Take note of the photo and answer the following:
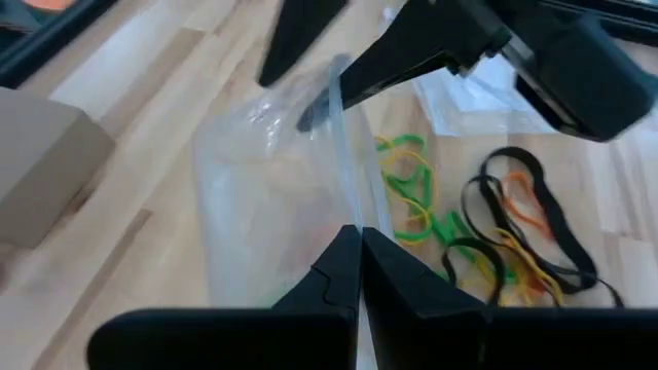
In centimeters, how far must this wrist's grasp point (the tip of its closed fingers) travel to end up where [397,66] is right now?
6.6

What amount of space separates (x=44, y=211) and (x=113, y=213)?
0.146 ft

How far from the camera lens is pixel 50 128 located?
249 millimetres

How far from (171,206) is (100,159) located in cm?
8.1

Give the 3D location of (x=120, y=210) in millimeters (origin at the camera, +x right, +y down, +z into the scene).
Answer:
(-175, 19, 275)

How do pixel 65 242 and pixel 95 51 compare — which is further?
pixel 95 51

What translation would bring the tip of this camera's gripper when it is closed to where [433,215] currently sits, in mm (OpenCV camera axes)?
(80, 5, 183)

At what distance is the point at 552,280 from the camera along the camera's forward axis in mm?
266

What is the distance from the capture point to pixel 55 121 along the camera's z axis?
0.253 metres

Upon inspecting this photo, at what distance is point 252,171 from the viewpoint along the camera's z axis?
1.001 ft

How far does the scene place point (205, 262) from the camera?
0.259m

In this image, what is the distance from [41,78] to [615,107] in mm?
460

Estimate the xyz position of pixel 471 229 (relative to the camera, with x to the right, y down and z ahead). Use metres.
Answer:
(0.123, 0.037, 0.291)

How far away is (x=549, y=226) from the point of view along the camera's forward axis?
29.6cm

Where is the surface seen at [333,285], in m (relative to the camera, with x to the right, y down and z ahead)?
(0.000, 0.020, 0.067)

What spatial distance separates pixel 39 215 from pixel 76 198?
31 millimetres

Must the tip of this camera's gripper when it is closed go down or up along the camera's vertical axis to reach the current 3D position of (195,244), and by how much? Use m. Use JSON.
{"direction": "down", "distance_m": 0.026}

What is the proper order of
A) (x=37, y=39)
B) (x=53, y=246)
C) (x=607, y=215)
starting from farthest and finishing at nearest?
(x=37, y=39), (x=607, y=215), (x=53, y=246)

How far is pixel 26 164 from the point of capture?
232 mm

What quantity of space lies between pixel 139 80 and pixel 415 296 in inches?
15.18

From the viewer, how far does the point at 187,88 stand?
350 millimetres

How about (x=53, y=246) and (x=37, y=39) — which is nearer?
(x=53, y=246)

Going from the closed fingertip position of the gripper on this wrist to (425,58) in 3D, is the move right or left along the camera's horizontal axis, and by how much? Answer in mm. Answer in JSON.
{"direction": "right", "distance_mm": 22}

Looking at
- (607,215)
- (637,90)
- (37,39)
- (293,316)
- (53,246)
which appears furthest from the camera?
(37,39)

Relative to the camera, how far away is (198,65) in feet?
1.213

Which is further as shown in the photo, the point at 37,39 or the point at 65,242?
the point at 37,39

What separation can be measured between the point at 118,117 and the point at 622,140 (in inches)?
21.06
